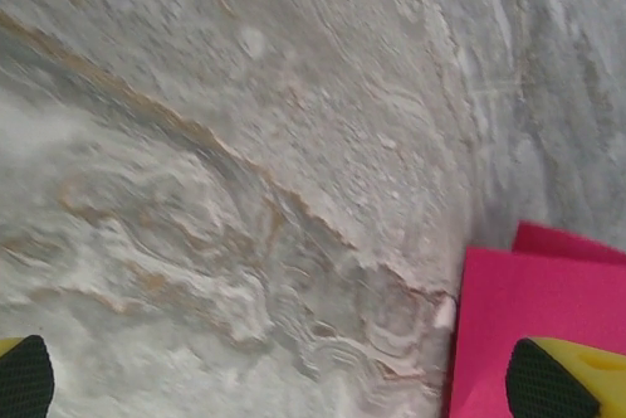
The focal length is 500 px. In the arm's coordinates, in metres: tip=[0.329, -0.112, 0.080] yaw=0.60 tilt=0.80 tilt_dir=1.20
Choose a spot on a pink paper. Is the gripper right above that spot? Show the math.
Pink paper: pixel (518, 295)
Spot straight below the gripper: (131, 294)
Error right in the picture ≈ 0.202 m
Error up in the picture ≈ -0.032 m
Picture right, in the arm's axes = (cos(yaw), sin(yaw)) = (cos(0.60), sin(0.60)) = (0.825, 0.565)
Picture up, in the arm's axes = (-sin(yaw), cos(yaw)) = (-0.565, 0.825)
Move = error right · picture right + error up · picture up = 0.202 · (0.825, 0.565) + (-0.032) · (-0.565, 0.825) = (0.185, 0.088) m
Goal = tip + move = (0.329, -0.112) + (0.185, 0.088) = (0.514, -0.024) m
Distance to move = √(0.185² + 0.088²) = 0.205 m
Lined up (within 0.02 m)? 0.205 ≥ 0.02, so no
